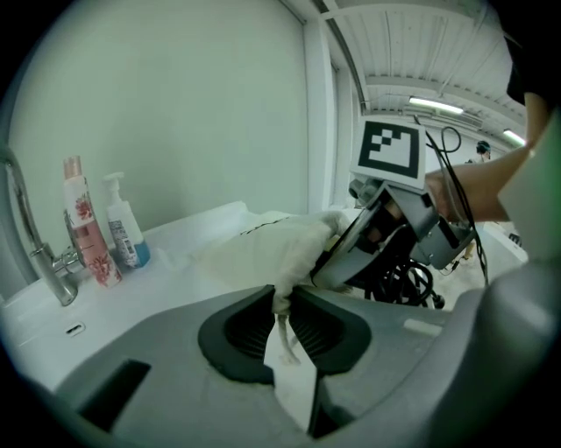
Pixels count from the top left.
**Question:** Is the camera closer to point (x=198, y=305) than to point (x=212, y=164)? Answer yes or no.
**Answer:** Yes

**Question:** Is it more than 0.74 meters from the camera to point (x=328, y=172)? Answer yes or no.
**Answer:** Yes

**Question:** distance camera point (x=264, y=129)
**Answer:** 0.589 meters

